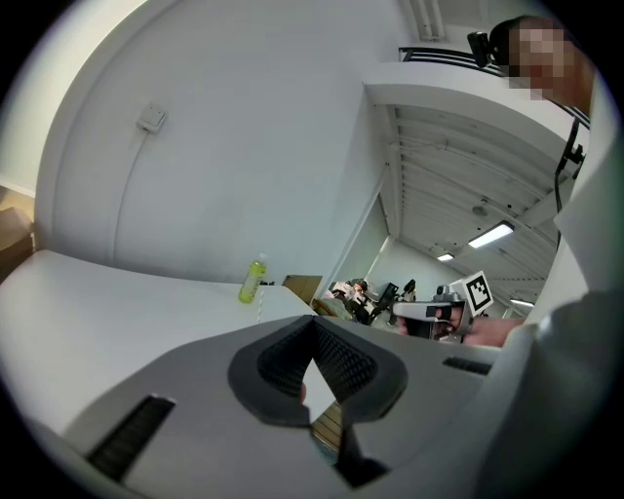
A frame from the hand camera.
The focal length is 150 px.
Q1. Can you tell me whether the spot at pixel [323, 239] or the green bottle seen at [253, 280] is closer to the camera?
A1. The green bottle seen at [253, 280] is nearer the lens.

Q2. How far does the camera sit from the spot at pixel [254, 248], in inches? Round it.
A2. It's 31 inches away.

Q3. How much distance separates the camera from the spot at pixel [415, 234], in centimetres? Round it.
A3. Estimated at 387 centimetres.

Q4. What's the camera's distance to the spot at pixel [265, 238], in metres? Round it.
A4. Roughly 0.81 metres from the viewpoint.

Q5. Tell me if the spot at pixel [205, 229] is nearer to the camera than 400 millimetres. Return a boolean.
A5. false

